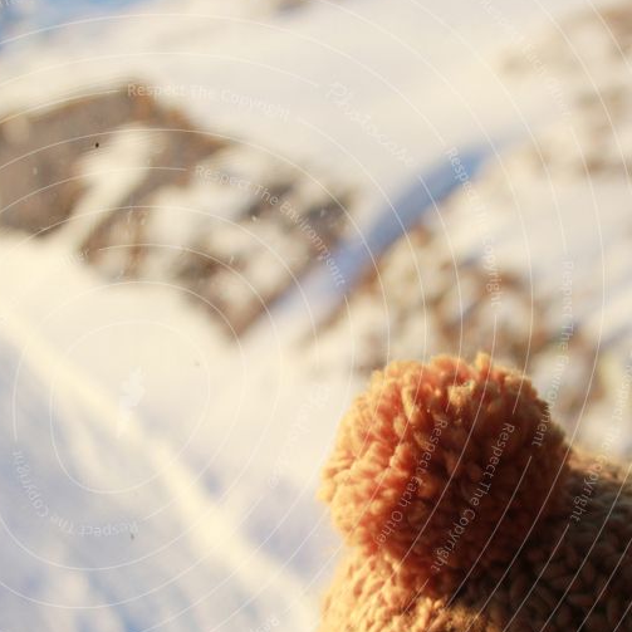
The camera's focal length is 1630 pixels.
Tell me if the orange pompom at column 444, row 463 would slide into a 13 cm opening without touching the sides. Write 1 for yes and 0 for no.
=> 1
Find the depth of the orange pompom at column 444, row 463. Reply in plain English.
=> Roughly 53.0 cm.
